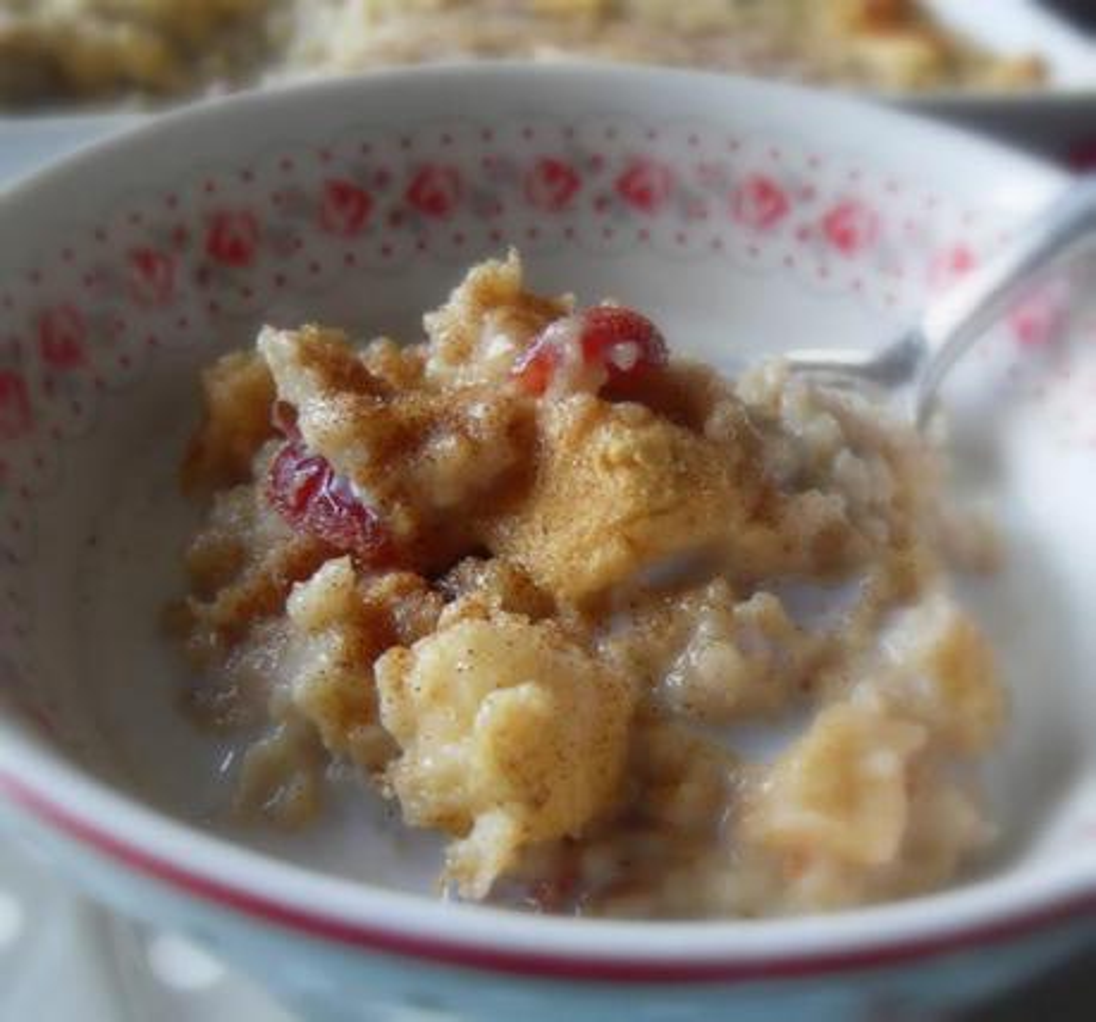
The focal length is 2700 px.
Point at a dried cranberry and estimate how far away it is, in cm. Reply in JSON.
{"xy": [595, 349], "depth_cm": 28.7}
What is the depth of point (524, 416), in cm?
28.8
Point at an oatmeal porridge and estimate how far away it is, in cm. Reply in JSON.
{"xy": [590, 612], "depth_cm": 28.0}
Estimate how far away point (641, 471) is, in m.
0.278
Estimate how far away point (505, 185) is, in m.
0.352
